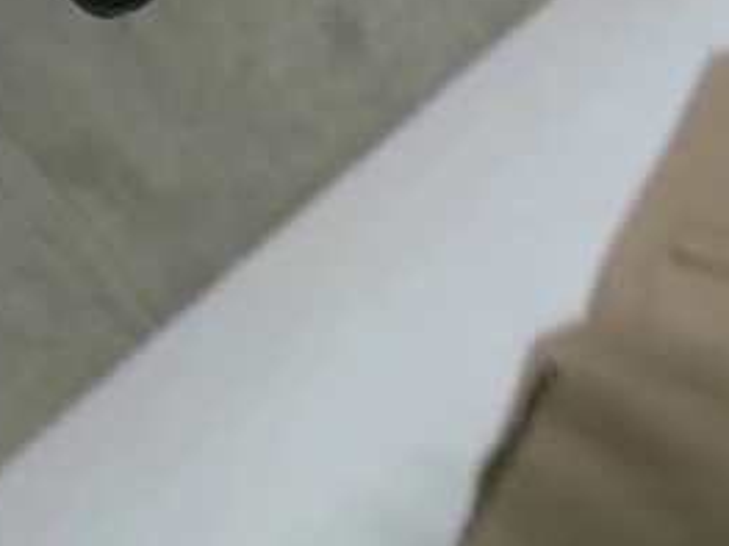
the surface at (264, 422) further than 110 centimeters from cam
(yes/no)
no
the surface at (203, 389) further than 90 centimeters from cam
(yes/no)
no
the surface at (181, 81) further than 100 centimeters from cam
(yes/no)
no
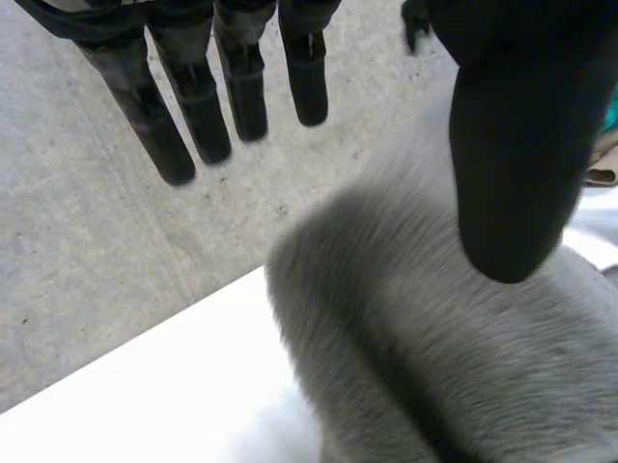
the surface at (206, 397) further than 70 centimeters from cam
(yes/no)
no
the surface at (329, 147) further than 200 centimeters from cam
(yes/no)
no
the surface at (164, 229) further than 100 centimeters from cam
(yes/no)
no
